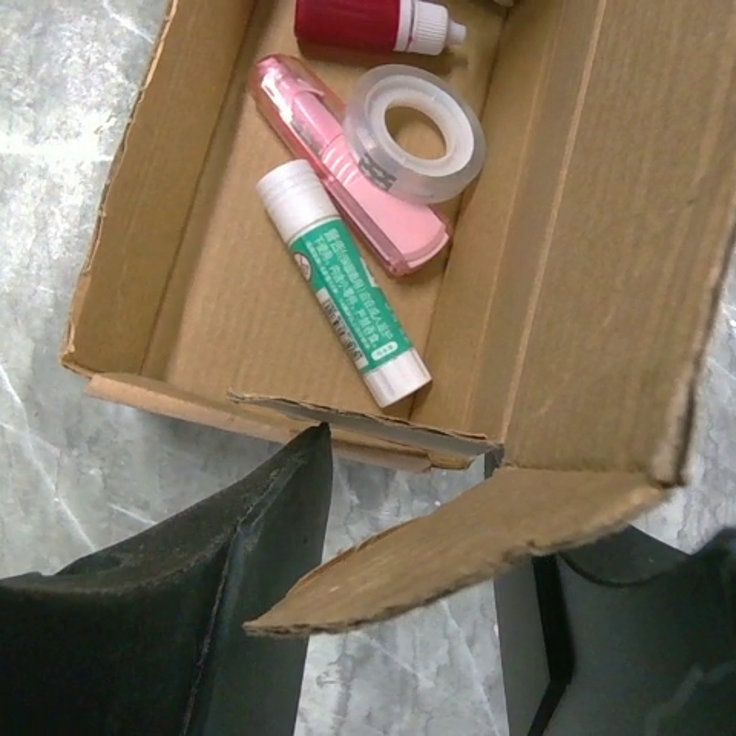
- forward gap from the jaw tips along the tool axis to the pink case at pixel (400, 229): 4 in
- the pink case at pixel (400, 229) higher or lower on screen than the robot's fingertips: higher
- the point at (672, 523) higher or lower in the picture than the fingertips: lower
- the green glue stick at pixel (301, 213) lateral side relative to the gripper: left
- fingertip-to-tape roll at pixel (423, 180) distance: 4 in
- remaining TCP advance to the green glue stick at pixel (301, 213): 3 in
